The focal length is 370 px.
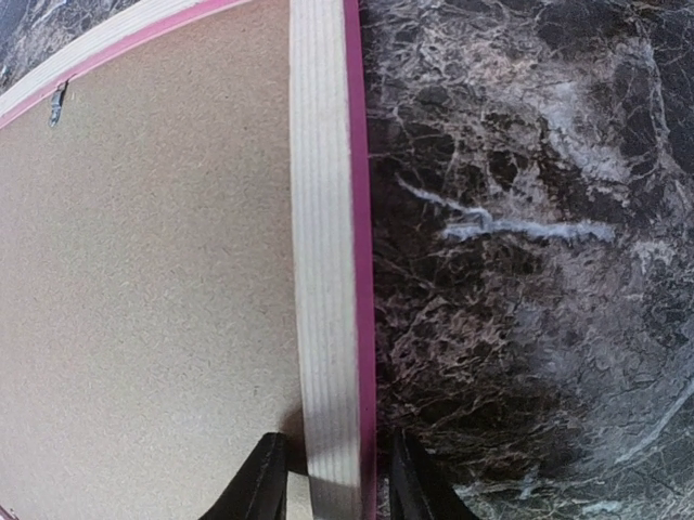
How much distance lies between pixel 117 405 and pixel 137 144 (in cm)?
10.2

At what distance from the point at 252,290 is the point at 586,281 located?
0.09 meters

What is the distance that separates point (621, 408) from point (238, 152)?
13.5cm

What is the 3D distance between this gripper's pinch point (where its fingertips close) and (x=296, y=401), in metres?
0.02

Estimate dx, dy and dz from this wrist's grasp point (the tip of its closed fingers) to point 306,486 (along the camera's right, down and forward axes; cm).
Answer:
(-1.0, 2.1, 1.1)

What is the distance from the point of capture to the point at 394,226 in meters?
0.10

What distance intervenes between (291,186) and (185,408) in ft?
0.27

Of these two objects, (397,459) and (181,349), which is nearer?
(397,459)

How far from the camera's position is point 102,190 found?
0.12 meters

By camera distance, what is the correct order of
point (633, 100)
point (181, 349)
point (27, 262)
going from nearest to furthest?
point (633, 100) < point (181, 349) < point (27, 262)

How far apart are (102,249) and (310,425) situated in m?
0.10

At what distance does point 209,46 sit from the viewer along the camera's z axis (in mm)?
105

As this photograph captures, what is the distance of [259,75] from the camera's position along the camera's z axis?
0.329 ft

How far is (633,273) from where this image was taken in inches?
3.04

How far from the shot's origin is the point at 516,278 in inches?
3.43

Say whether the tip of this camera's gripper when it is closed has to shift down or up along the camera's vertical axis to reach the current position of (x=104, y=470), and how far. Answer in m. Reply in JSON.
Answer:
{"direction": "down", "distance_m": 0.048}

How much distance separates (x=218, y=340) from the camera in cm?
10.8

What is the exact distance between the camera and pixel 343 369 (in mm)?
91

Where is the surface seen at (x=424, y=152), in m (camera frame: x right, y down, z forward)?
(0.023, -0.028, 0.092)

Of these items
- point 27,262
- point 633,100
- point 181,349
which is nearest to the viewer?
point 633,100

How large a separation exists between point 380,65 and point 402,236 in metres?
0.05

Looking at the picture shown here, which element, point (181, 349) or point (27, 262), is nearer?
point (181, 349)

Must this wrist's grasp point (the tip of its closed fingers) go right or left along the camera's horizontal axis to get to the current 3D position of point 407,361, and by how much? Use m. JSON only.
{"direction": "right", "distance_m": 0.018}

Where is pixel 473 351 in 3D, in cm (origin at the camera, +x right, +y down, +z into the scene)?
(3.6, 2.4, 9.1)

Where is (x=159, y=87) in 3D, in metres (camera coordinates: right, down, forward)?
(-0.062, -0.061, 0.111)

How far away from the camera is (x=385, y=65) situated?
93mm

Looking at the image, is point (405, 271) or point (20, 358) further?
point (20, 358)
